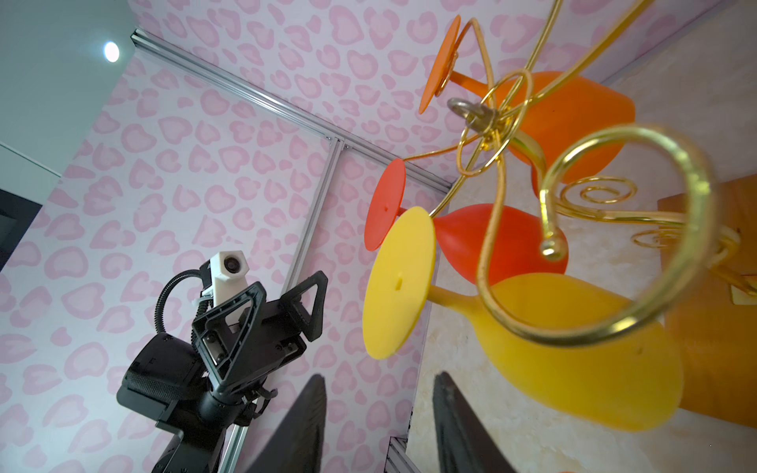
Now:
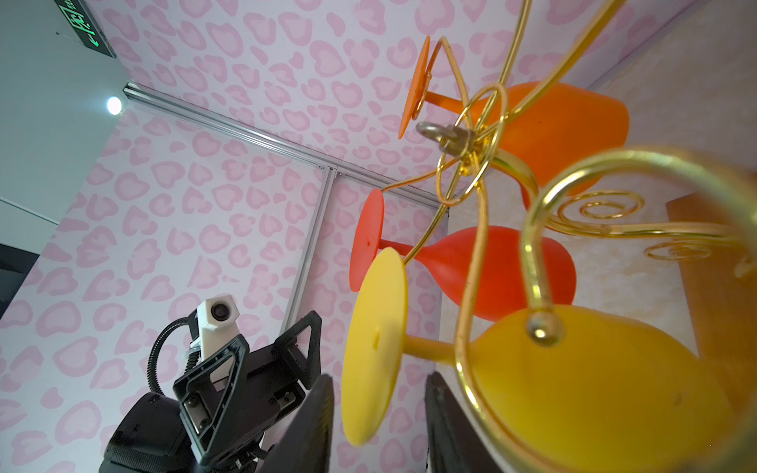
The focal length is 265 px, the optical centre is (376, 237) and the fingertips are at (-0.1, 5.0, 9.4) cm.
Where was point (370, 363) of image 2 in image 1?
[393, 301]
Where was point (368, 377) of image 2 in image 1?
[391, 313]
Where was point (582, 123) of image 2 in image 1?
[593, 116]
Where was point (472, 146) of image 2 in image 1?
[495, 125]
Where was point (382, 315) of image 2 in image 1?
[405, 264]
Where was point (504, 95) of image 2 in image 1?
[530, 80]
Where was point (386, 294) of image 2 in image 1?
[411, 246]
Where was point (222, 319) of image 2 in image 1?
[234, 271]
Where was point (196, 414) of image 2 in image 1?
[214, 349]
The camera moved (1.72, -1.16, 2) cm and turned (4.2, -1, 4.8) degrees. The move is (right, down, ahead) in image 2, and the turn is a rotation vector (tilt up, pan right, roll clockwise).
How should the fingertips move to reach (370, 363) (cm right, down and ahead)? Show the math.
In image 1: (393, 301)
Lens distortion: small
Without the rotation = (393, 301) rotated by (-4.2, 1, -4.8) degrees = (404, 320)
Disparity in y = 320 - 363 = -43 px
Pixels from centre = 320 - 237 = 83 px
Depth = (focal length · move down - pixels from centre · move ahead) / disparity = (265 · (-1.16) - 83 · 2) / (-43) = (-307.4 - 166) / (-43) = -473.4 / (-43) = 11.0 cm
Right of the camera ≈ -0.2 cm
Down from the camera ≈ 4.9 cm
Offset = (right, down, depth) - fingertips = (-0.2, 4.9, 11.0) - (-0.1, 5.0, 9.4) = (-0.1, -0.1, 1.6) cm
Would closing now pinch that exact spot? maybe
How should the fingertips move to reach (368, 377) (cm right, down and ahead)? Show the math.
In image 1: (391, 313)
Lens distortion: small
Without the rotation = (391, 313) rotated by (-4.2, 1, -4.8) degrees = (403, 333)
Disparity in y = 333 - 377 = -44 px
Pixels from centre = 333 - 237 = 96 px
Depth = (focal length · move down - pixels from centre · move ahead) / disparity = (265 · (-1.16) - 96 · 2) / (-44) = (-307.4 - 192) / (-44) = -499.4 / (-44) = 11.3 cm
Right of the camera ≈ -0.3 cm
Down from the camera ≈ 5.6 cm
Offset = (right, down, depth) - fingertips = (-0.3, 5.6, 11.3) - (-0.1, 5.0, 9.4) = (-0.2, 0.6, 1.9) cm
Would closing now pinch that exact spot? maybe
